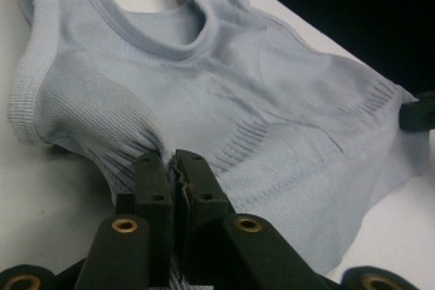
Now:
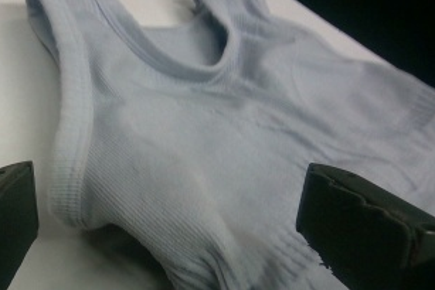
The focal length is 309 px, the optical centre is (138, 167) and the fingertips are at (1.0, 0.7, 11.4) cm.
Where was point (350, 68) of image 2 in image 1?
[318, 59]
